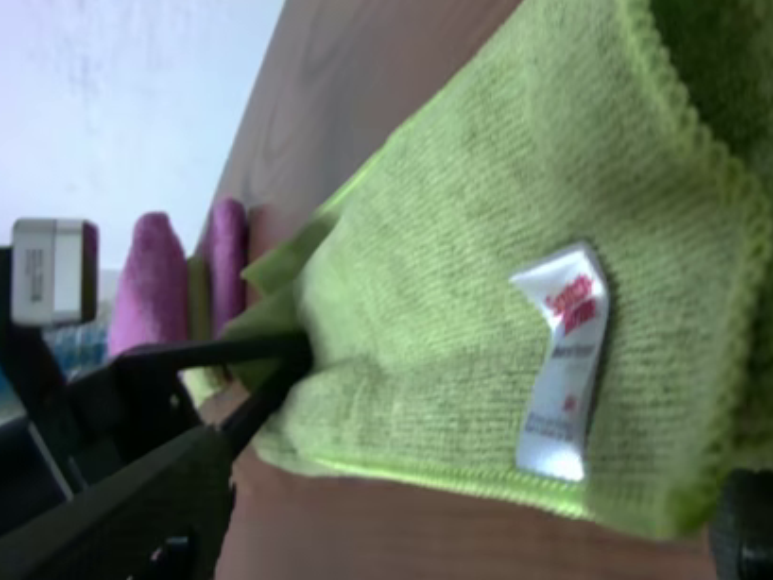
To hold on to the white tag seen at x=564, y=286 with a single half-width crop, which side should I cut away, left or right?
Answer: left
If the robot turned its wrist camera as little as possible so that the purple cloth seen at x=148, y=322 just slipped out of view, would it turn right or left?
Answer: right
